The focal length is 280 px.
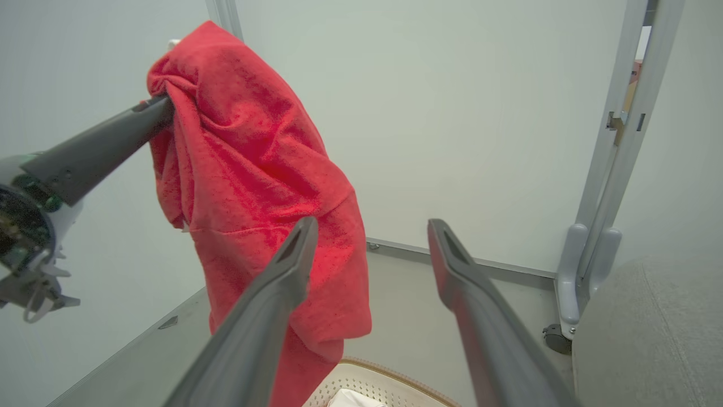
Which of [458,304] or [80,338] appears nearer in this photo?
[458,304]

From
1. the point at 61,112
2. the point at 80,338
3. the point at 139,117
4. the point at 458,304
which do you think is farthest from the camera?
the point at 80,338

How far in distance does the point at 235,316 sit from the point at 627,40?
2.483ft

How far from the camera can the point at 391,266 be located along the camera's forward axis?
0.95 meters

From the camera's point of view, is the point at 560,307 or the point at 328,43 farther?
the point at 328,43

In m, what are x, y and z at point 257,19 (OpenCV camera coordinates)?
(-0.304, -0.539, 0.798)

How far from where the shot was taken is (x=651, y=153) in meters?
0.54

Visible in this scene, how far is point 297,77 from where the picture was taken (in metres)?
0.83

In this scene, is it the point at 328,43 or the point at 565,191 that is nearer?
the point at 565,191

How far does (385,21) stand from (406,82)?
0.488ft

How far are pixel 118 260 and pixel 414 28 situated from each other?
87.5cm

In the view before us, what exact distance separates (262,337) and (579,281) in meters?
0.87

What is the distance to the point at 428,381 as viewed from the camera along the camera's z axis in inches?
23.36

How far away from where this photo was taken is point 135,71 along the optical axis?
2.011ft

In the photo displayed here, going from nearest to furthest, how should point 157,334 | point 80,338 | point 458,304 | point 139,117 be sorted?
point 458,304 → point 139,117 → point 80,338 → point 157,334

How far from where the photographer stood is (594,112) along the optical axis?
56.1cm

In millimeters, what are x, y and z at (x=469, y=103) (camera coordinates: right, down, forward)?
(257, -238, 657)

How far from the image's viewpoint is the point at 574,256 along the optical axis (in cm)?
68.5

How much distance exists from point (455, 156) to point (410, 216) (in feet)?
0.77

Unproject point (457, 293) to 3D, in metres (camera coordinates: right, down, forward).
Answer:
(0.028, 0.026, 0.081)

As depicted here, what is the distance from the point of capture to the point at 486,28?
57.9 centimetres

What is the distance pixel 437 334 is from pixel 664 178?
598 millimetres

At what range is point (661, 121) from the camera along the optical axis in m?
0.52
